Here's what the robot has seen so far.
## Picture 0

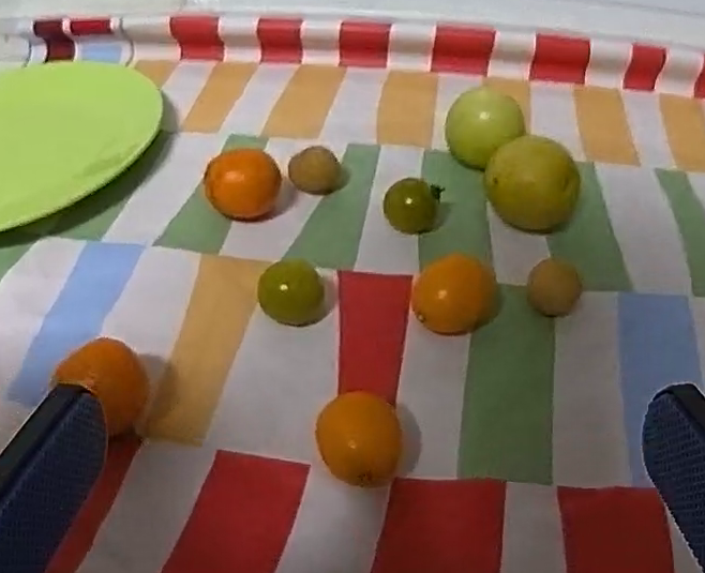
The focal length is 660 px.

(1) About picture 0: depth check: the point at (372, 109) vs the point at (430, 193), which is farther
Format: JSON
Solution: {"result": "point at (372, 109)"}
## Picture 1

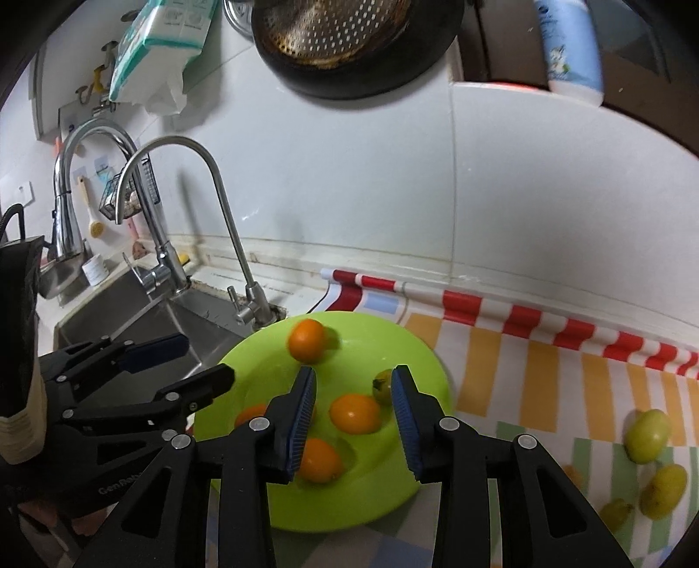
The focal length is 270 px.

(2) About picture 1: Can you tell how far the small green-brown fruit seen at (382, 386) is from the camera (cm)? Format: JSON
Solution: {"result_cm": 20.0}
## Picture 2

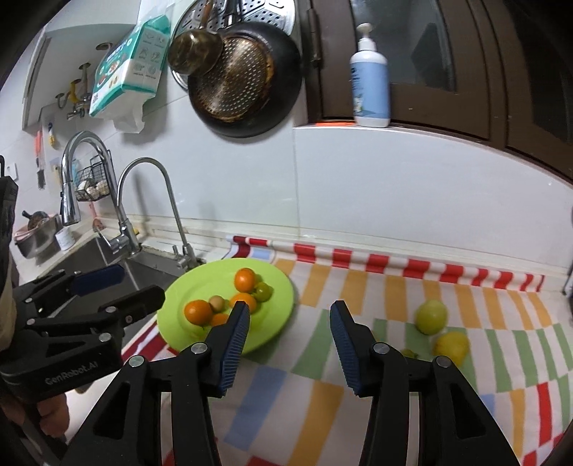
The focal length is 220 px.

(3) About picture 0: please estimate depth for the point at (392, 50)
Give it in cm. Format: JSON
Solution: {"result_cm": 47.4}
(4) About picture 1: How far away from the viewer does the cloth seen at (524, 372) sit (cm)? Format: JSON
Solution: {"result_cm": 21.6}
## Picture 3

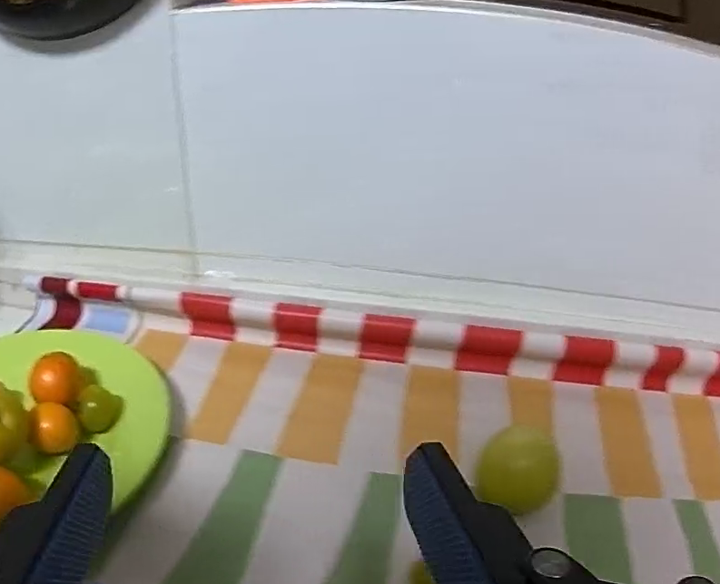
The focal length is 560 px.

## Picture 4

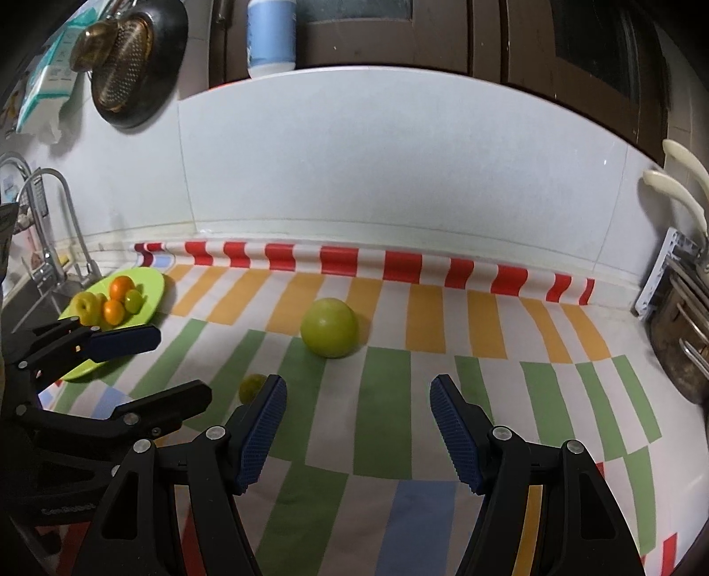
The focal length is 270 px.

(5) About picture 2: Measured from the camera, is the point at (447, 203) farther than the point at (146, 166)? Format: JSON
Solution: {"result": false}
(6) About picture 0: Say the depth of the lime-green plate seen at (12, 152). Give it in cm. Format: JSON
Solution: {"result_cm": 40.0}
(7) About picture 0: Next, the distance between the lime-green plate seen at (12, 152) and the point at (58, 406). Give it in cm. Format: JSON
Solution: {"result_cm": 36.9}
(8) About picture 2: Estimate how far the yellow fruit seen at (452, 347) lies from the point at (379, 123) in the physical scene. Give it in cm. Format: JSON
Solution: {"result_cm": 33.0}
